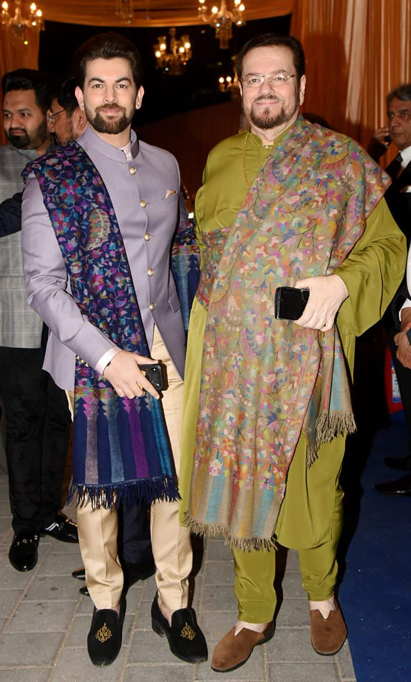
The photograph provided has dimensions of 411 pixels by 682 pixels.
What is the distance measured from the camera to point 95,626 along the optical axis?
83.9 inches

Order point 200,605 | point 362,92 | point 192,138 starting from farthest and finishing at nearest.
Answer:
point 192,138
point 362,92
point 200,605

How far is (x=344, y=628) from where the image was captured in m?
2.17

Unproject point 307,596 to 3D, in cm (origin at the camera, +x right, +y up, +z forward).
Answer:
(35, -86, 234)

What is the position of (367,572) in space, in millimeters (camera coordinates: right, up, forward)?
(609, -869, 2590)

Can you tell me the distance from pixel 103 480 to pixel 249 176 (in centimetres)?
96

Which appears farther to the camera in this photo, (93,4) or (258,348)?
(93,4)

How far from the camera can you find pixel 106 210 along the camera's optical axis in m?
1.88

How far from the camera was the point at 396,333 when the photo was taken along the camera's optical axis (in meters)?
2.66

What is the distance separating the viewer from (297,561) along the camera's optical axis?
271cm

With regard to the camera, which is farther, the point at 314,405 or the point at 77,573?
the point at 77,573

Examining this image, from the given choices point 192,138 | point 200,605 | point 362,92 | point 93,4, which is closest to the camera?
point 200,605

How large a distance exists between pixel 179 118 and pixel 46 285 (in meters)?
13.7

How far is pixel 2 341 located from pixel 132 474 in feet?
3.06

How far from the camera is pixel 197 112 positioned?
46.2ft

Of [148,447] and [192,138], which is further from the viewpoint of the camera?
[192,138]

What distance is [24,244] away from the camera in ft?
6.18

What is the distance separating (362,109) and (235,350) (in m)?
3.10

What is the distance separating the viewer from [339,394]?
1941 millimetres

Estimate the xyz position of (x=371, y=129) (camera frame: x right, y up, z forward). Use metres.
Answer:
(1.05, 1.34, 4.38)

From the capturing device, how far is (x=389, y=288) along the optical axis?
1972 millimetres

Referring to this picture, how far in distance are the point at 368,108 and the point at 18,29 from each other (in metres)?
2.70

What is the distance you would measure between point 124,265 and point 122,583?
999mm
